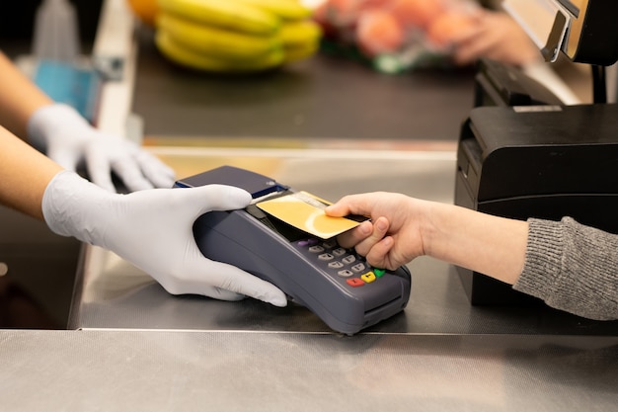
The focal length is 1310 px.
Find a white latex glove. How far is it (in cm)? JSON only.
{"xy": [155, 232], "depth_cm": 109.2}
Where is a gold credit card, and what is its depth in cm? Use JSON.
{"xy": [307, 214], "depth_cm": 106.6}
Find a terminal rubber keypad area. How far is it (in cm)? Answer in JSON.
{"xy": [340, 262], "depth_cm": 105.0}
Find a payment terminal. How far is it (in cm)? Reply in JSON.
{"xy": [299, 251], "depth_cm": 104.2}
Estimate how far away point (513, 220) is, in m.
1.053
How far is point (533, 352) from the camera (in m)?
1.041
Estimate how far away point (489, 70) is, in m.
1.297
